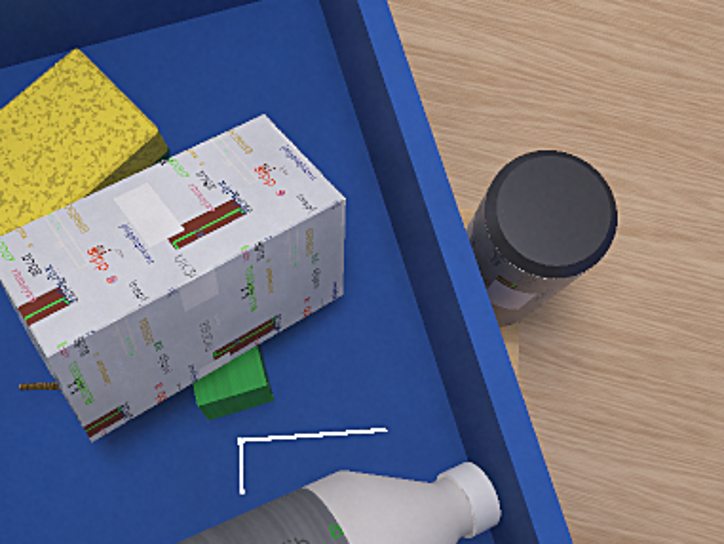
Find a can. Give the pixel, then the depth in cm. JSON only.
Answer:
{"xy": [540, 231], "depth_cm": 32.2}

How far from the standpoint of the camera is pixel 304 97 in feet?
1.559

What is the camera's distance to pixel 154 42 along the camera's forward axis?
48.1cm

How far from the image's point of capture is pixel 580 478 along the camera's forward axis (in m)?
0.435

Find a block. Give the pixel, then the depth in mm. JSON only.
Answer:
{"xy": [234, 387], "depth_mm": 409}

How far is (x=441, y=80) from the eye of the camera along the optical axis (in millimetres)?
482

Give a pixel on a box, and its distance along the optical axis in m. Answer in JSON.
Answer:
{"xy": [173, 271], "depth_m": 0.341}

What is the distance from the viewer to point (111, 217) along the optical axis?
0.356 metres

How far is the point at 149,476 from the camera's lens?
428 mm

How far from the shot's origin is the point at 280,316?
0.404m
